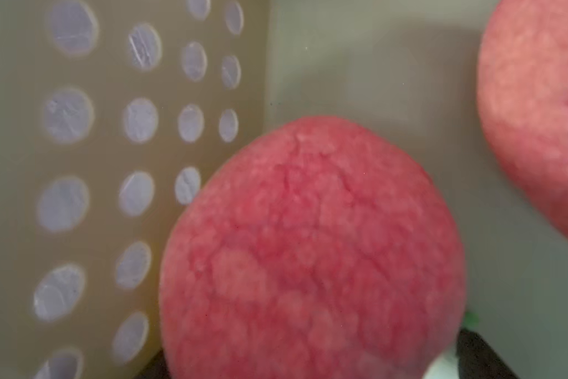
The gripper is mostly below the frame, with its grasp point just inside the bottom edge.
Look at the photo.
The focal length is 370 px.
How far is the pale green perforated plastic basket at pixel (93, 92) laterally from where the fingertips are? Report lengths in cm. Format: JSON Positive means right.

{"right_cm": -4.5}

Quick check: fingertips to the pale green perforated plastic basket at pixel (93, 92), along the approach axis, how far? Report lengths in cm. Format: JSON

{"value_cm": 0.5}

